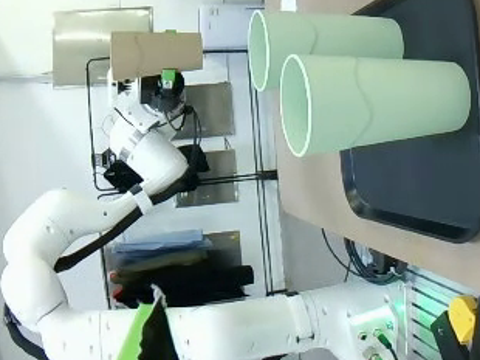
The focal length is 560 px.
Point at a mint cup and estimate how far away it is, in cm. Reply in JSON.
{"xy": [279, 33], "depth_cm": 54.8}
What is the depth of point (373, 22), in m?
0.597
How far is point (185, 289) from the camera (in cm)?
404.0
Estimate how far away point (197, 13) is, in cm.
423.7
